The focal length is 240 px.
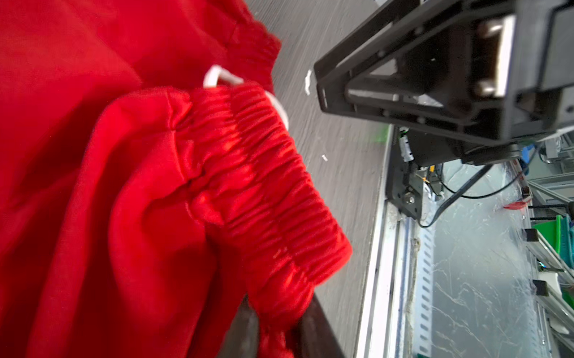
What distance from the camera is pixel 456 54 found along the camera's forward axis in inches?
3.56

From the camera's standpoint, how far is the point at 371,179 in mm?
335

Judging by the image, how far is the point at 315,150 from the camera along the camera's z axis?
0.923 feet

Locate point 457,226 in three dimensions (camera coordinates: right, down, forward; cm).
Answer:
(29.8, 7.7, 44.9)

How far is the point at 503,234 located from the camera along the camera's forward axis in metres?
0.572

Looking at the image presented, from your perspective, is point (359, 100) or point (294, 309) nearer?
point (294, 309)

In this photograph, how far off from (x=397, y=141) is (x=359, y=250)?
17.7cm

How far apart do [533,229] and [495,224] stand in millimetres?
190

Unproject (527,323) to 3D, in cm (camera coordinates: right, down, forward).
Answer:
(48.6, 27.2, 53.6)

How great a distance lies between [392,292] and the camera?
1.020 feet

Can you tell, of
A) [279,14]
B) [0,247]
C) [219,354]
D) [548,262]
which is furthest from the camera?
[548,262]

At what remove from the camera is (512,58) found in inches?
3.15

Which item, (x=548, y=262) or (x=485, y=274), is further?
(x=548, y=262)

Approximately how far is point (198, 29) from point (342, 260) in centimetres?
19.6

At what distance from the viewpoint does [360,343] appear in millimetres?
264

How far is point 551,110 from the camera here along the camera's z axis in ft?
0.296

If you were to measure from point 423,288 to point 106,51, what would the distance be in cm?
41.9

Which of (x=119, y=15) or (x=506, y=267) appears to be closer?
(x=119, y=15)

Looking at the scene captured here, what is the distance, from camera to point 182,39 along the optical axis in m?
0.175

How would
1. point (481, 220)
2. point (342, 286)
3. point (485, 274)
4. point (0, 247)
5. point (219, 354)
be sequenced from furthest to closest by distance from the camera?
point (481, 220), point (485, 274), point (342, 286), point (0, 247), point (219, 354)

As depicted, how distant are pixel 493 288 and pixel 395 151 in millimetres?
333

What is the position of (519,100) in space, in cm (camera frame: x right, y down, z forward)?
(8.3, -2.7, 8.9)

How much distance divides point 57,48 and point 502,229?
772 millimetres
